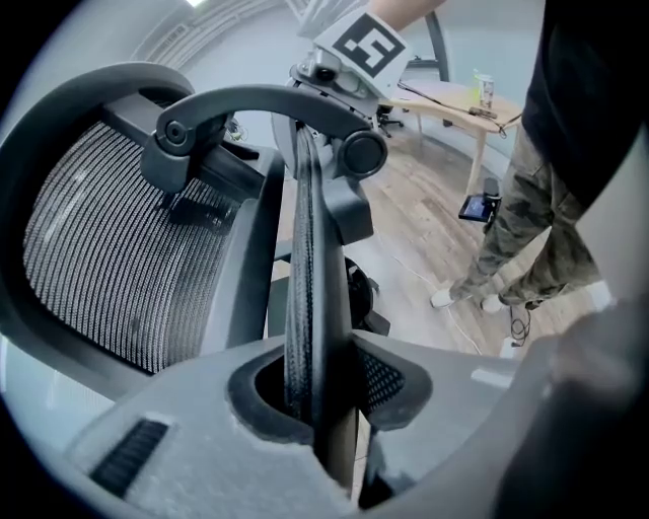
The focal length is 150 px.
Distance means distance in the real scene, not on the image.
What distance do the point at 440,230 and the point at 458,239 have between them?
145 mm

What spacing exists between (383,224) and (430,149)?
1.197m

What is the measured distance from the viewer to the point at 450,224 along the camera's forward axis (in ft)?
3.052

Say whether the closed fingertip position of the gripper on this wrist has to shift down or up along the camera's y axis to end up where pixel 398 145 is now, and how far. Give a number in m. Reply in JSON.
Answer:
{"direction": "up", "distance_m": 1.430}

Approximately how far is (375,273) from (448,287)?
484 mm

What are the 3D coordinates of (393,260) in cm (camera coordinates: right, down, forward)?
(47.0, 0.8, 100.9)

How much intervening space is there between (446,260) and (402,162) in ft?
3.739

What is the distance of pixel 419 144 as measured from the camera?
1.391 m

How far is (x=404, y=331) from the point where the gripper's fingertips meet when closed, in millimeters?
913

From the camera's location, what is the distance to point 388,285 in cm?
95.6

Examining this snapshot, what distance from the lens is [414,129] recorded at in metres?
1.518

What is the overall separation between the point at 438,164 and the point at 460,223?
2.439 ft

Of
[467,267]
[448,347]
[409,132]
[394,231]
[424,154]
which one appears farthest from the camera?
[409,132]

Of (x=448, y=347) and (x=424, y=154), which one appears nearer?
(x=448, y=347)

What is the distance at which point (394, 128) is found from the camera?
1706 millimetres

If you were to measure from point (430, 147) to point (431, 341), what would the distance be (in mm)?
1930

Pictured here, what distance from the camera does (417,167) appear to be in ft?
4.131

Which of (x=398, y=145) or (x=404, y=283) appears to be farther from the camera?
(x=398, y=145)

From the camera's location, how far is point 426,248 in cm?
94.5

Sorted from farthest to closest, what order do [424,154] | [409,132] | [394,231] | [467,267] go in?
[409,132]
[424,154]
[394,231]
[467,267]

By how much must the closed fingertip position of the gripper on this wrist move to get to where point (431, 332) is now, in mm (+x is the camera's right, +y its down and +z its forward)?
(601, 377, 624)

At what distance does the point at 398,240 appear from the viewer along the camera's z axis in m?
1.053

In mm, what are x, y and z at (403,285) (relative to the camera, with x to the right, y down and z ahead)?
(496, 171, 919)

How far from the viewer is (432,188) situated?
110.7cm

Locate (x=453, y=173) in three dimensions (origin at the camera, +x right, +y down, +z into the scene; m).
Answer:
(1.193, -0.797, 1.075)

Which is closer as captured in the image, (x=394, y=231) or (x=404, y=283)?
(x=404, y=283)
